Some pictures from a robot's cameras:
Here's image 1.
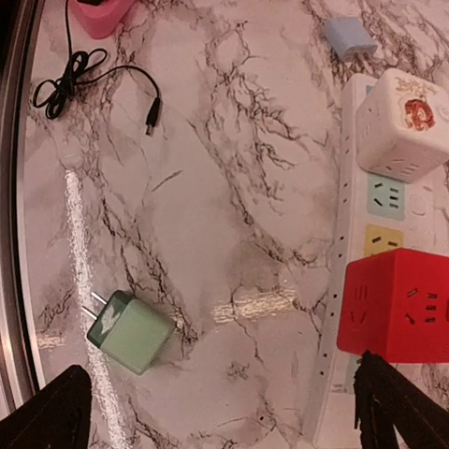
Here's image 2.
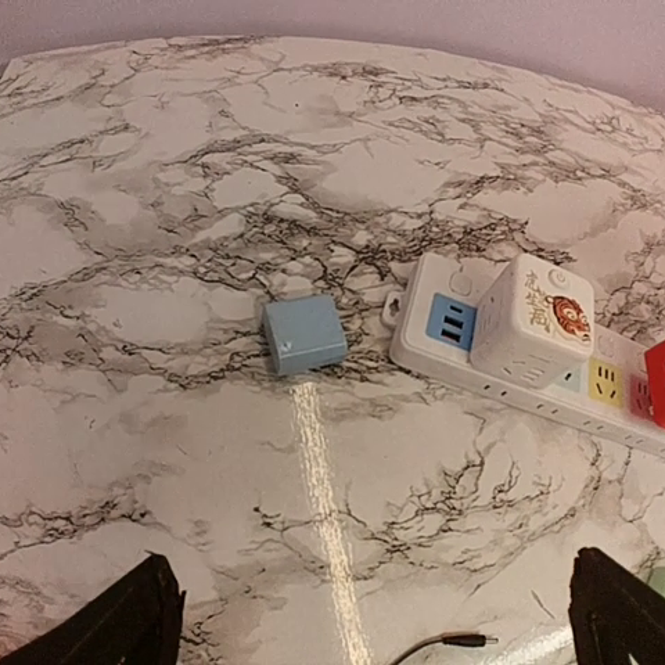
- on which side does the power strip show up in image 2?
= right
